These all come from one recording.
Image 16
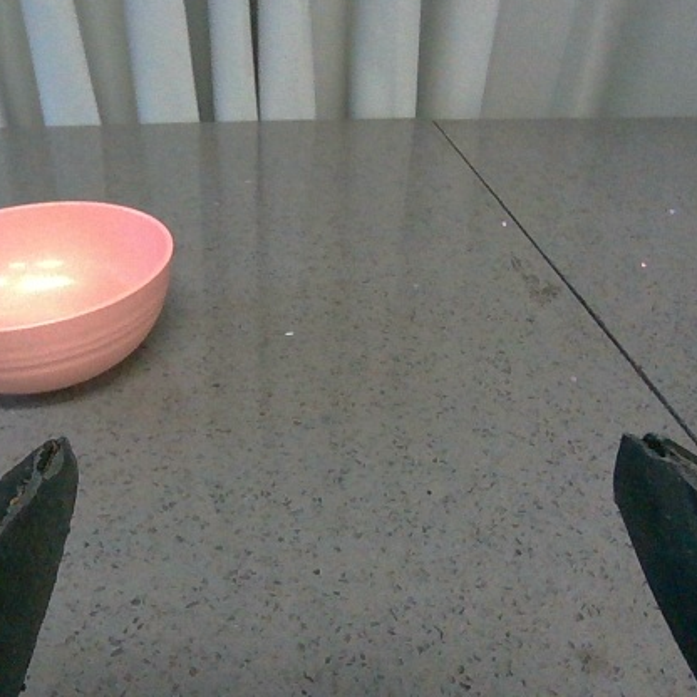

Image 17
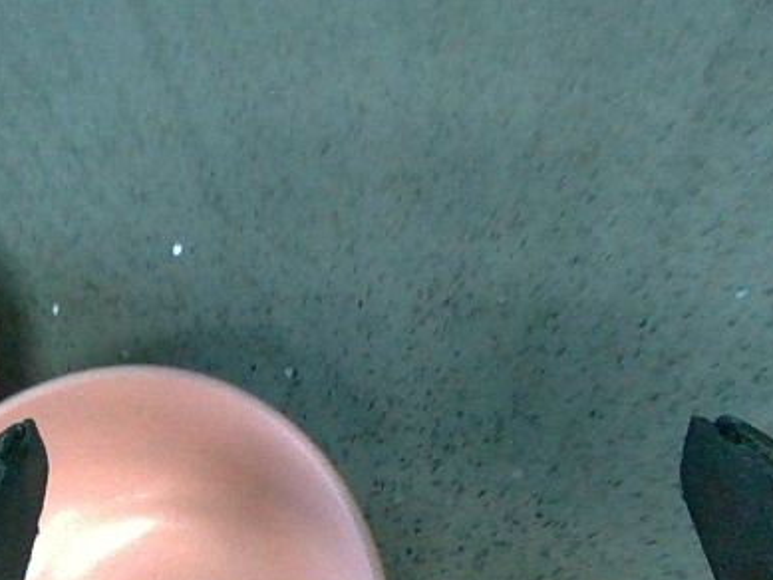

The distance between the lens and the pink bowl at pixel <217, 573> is 0.231 m.
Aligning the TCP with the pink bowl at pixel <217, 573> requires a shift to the left.
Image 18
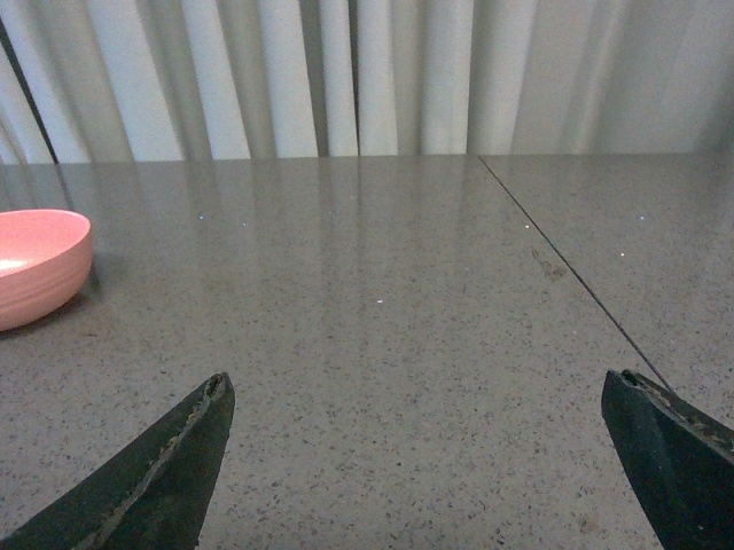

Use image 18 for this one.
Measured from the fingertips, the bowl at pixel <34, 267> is 0.292 m away.
